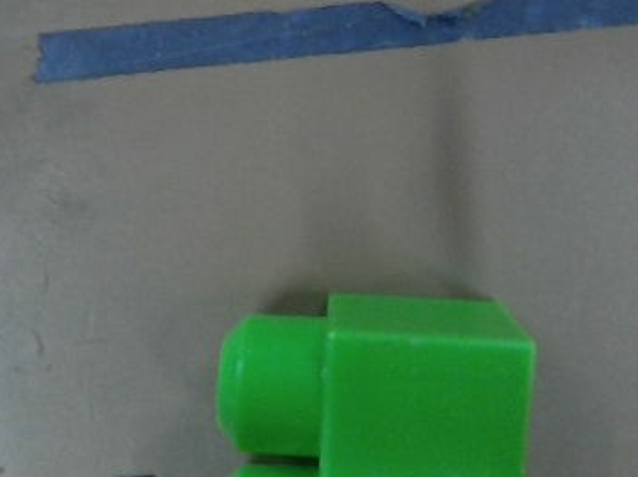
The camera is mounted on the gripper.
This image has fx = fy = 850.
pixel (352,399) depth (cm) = 15
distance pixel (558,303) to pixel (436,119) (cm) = 5
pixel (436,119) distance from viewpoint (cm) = 18
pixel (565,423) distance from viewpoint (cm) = 19
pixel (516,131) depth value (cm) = 18
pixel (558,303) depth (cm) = 18
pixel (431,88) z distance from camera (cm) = 18
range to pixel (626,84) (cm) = 18
